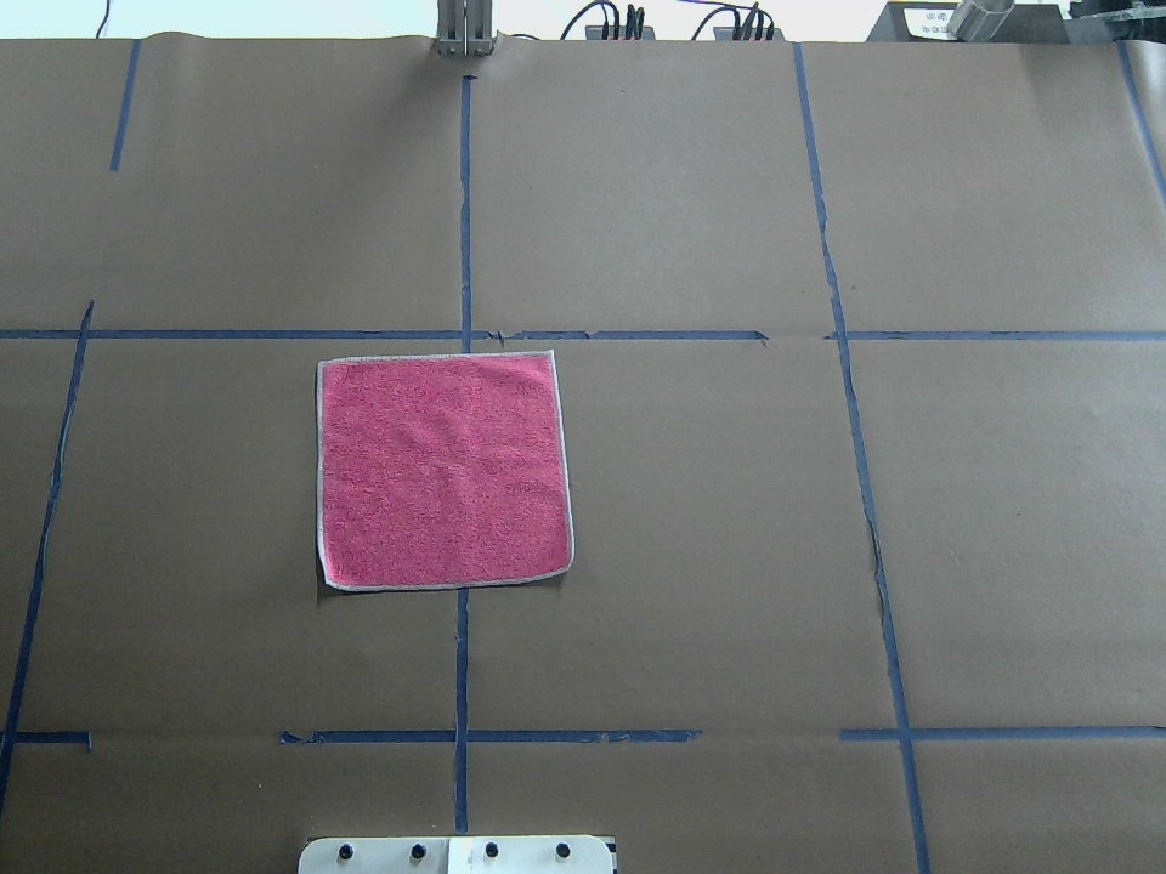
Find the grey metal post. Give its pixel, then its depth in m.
(465, 28), 0.991 m
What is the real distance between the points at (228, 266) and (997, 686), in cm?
87.0
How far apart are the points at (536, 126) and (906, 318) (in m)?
0.46
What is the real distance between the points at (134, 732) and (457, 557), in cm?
32.6
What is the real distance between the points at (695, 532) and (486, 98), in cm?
56.9
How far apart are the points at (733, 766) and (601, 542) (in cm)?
22.9
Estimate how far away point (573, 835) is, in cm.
71.6
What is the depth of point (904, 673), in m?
0.78
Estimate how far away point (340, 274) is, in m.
0.93
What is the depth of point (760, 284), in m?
0.93
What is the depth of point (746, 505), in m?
0.83
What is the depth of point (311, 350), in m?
0.89
